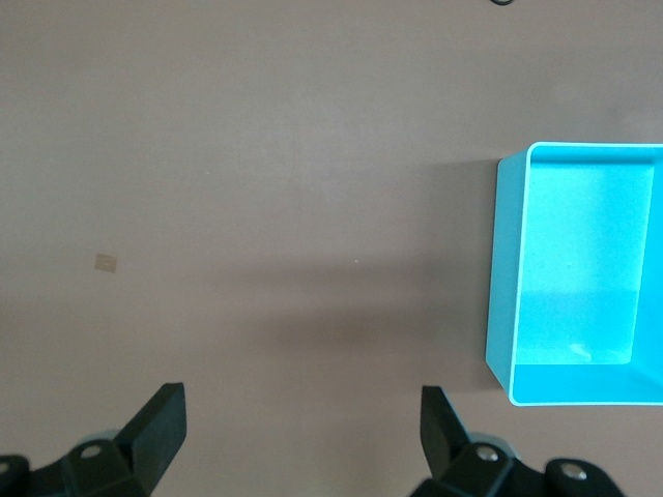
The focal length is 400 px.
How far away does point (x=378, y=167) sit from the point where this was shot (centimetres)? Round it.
The depth is 55 cm.
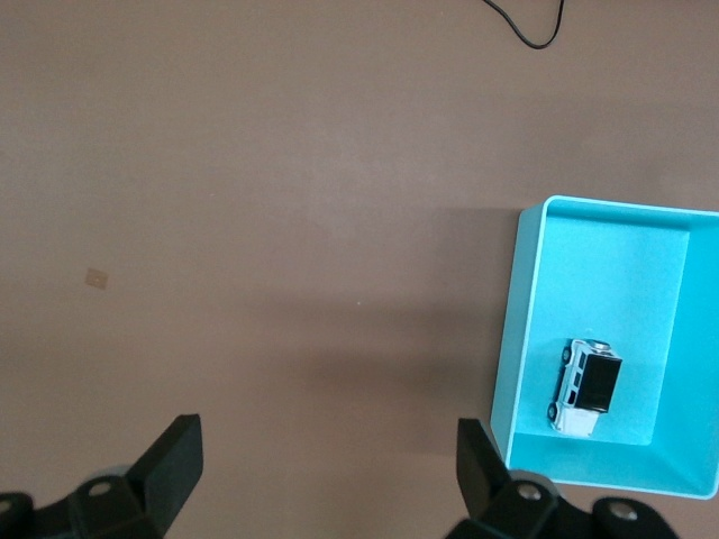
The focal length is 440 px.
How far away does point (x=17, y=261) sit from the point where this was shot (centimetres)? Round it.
The depth is 58 cm.
